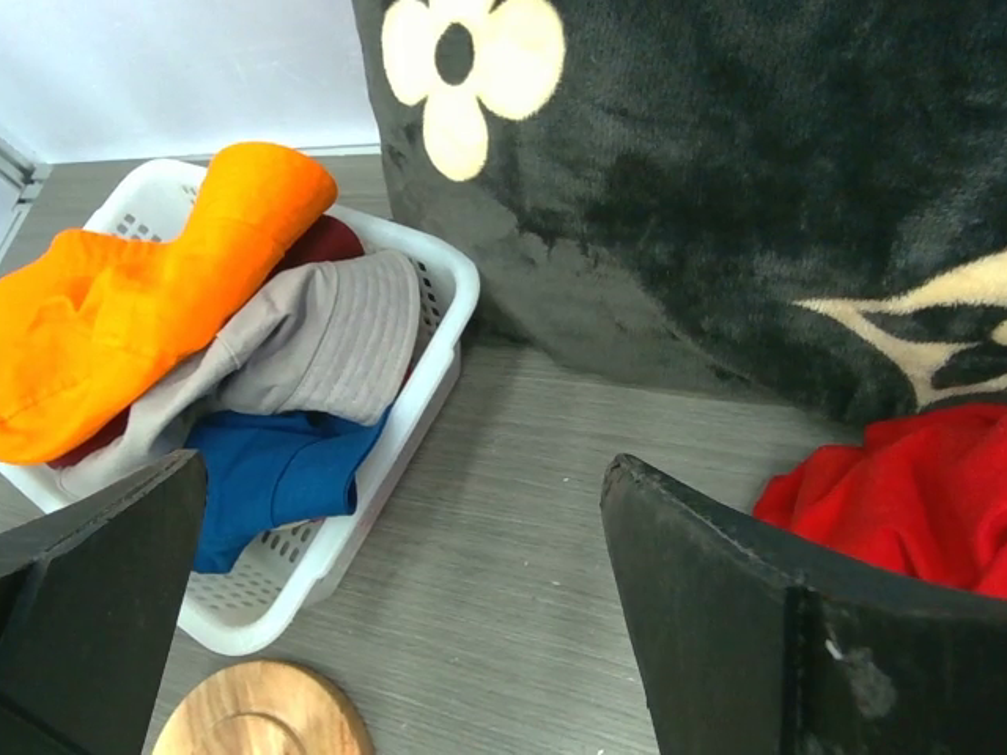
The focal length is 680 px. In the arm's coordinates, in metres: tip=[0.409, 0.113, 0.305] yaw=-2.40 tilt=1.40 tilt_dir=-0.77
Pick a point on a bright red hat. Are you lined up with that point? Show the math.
Bright red hat: at (952, 507)
Going straight down, the gripper lands at: (582, 650)
Offset right in the image ≈ 0.153 m
Offset up in the image ≈ 0.022 m
Image right, in the arm's axes = (cos(yaw), sin(yaw)) = (cos(-2.40), sin(-2.40)) = (-0.737, -0.675)
Image up, in the arm's axes = (-sin(yaw), cos(yaw)) = (0.675, -0.737)
Move = offset right × image right + offset up × image up = 0.153 × (-0.737, -0.675) + 0.022 × (0.675, -0.737) = (-0.098, -0.119) m
Goal = tip + move = (0.409, 0.113) + (-0.098, -0.119) = (0.311, -0.006) m
Length of the move = √((-0.098)² + (-0.119)²) = 0.154 m
Lined up (within 0.02 m)? 0.154 ≥ 0.02, so no
